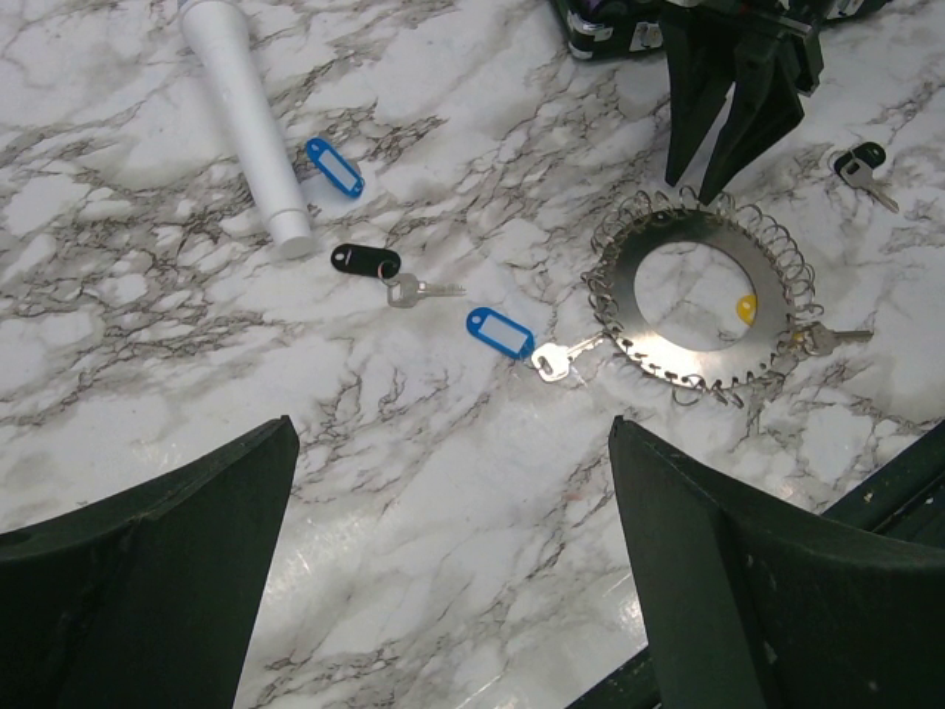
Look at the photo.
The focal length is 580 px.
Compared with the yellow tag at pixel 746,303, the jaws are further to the left in the image.
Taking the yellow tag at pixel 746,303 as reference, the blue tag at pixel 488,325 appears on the left side in the photo.
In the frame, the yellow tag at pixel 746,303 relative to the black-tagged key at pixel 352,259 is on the right.
